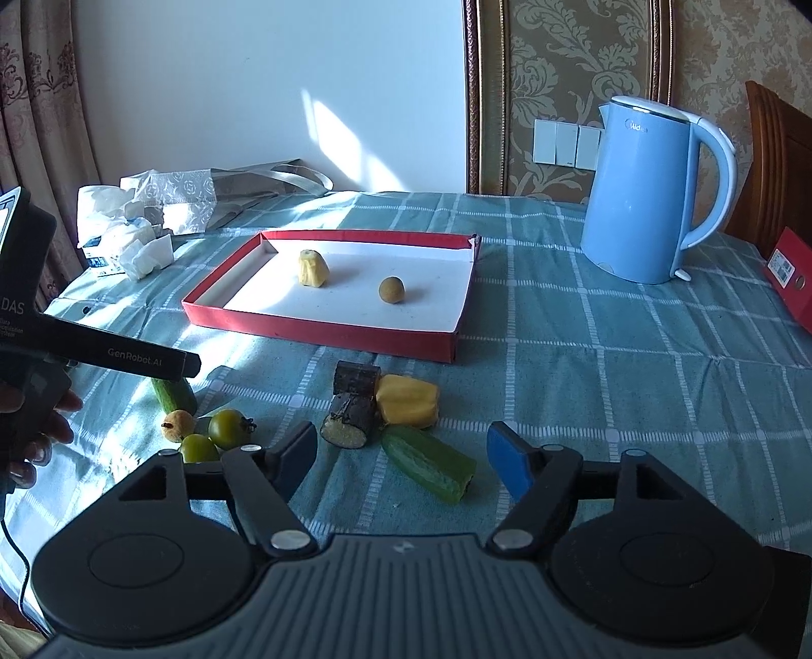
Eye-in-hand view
- What's the grasp width for the green cucumber near [435, 465] (cm)? A rough figure will do.
- Around 3 centimeters across.
- Ranking the box near [255, 294] and the green cucumber near [435, 465] by distance from the camera, which comes out farther?
- The box is deeper.
- Which sits in front relative to the camera, the blue electric kettle or the small brown fruit near [178, 424]?
- It's the small brown fruit.
